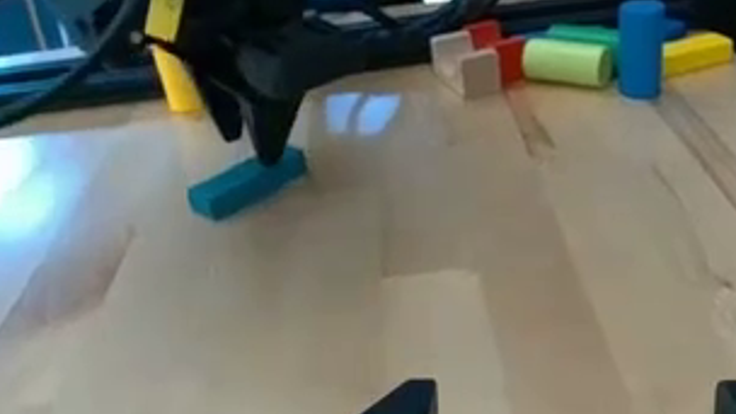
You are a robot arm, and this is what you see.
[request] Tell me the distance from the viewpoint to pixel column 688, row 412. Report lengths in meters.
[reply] Depth: 0.271 m.
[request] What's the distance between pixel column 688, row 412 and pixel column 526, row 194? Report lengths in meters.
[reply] Roughly 0.181 m.
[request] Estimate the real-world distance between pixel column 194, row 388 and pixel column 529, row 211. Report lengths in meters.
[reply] About 0.191 m apart.
